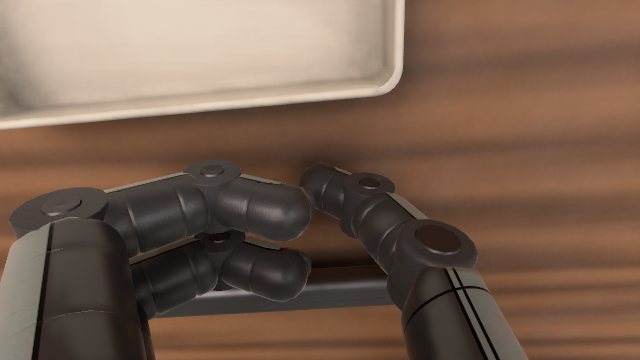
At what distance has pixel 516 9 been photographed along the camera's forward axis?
105mm

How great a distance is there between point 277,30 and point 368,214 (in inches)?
2.70

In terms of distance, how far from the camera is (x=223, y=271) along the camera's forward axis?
95mm

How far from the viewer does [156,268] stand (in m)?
0.086

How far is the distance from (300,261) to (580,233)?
0.141 meters

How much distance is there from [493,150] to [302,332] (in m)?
0.143

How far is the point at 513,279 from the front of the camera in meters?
0.163

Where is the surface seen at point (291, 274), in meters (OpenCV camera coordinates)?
(-0.008, 0.028, 0.091)

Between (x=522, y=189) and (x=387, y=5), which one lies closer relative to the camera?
(x=387, y=5)

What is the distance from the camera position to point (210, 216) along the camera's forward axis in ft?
0.284

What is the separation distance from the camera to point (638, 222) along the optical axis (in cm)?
14.6

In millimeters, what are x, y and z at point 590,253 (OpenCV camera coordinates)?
(134, 36, 155)

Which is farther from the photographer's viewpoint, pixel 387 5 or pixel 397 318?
pixel 397 318

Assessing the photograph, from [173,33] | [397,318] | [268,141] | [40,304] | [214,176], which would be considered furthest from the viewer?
[397,318]

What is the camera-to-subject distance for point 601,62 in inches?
4.43

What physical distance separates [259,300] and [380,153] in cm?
8.5

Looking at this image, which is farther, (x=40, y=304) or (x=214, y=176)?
(x=214, y=176)

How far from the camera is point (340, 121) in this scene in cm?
12.4

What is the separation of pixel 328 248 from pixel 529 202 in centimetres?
9.4

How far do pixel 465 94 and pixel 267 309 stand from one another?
0.125 meters

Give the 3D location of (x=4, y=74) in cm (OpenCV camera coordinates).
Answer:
(-11.2, -3.7, 11.0)

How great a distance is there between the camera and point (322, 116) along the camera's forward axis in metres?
0.123

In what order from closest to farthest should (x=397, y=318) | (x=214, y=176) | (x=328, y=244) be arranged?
(x=214, y=176) → (x=328, y=244) → (x=397, y=318)
